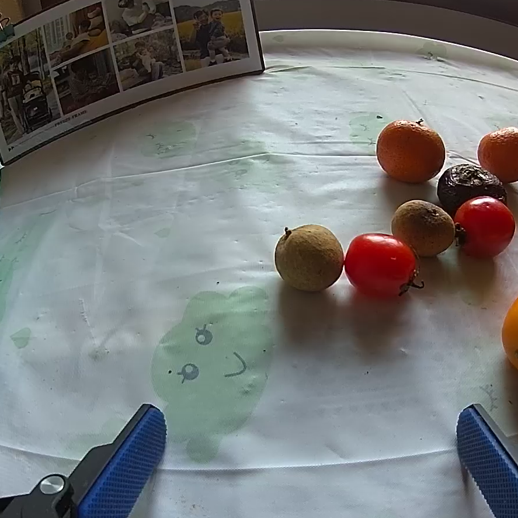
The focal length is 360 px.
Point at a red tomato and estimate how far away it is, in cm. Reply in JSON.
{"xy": [379, 265], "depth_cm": 12.8}
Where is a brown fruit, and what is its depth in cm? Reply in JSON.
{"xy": [309, 257], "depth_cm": 12.9}
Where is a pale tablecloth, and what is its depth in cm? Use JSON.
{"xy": [137, 253], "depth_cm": 15.9}
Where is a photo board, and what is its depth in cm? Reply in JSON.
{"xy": [120, 55], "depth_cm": 24.3}
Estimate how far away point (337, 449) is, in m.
0.108
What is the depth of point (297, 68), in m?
0.310
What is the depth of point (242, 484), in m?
0.101
